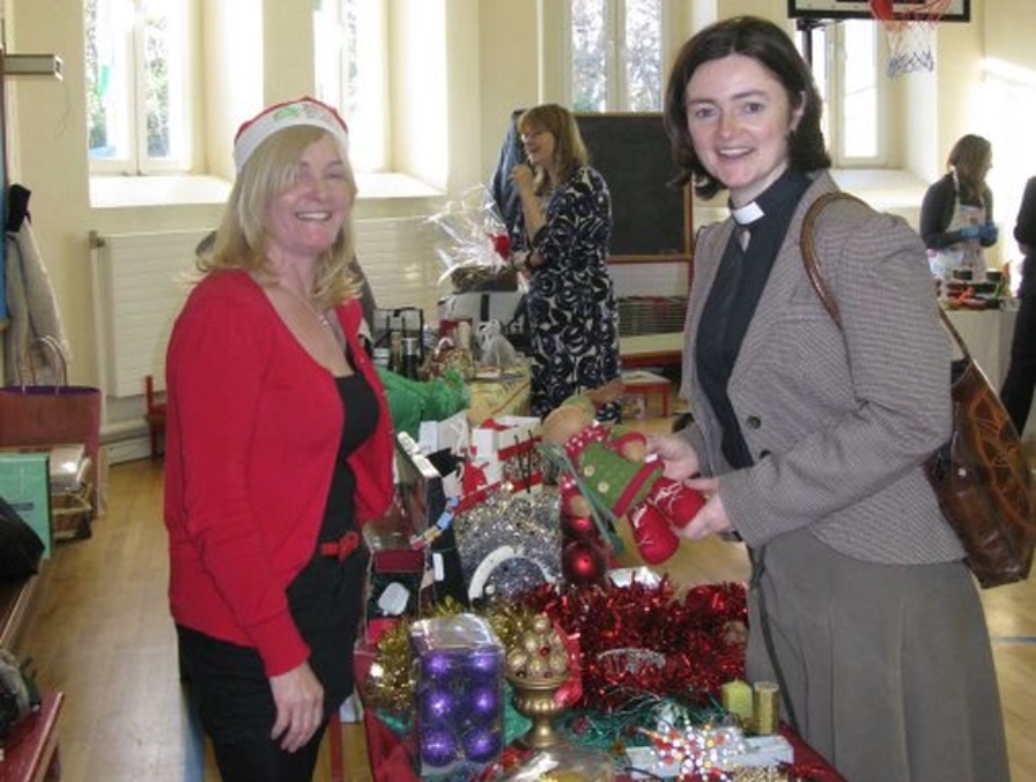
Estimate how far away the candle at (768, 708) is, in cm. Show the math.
Opposite edges: (766, 681), (767, 735)
Real size ≈ 6.5 cm
Size in pixels = √((767 − 766)² + (735 − 681)²) = 54 px
Focal length ≈ 1380 px
Depth = focal length × real size / size in pixels = 1380 × 6.5 / 54 = 166.1 cm
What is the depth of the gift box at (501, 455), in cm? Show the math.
Opposite edges: (464, 494), (539, 423)
Real size ≈ 22.5 cm
Size in pixels = √((539 − 464)² + (494 − 423)²) = 103 px
Depth = focal length × real size / size in pixels = 1380 × 22.5 / 103 = 301.5 cm
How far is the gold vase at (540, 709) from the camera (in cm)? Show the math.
Opposite edges: (537, 678), (537, 751)
Real size ≈ 8.8 cm
Size in pixels = 751 − 678 = 73 px
Depth = focal length × real size / size in pixels = 1380 × 8.8 / 73 = 166.4 cm
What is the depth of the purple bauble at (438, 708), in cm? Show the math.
Opposite edges: (438, 688), (438, 722)
Real size ≈ 4.1 cm
Size in pixels = 722 − 688 = 34 px
Depth = focal length × real size / size in pixels = 1380 × 4.1 / 34 = 166.4 cm
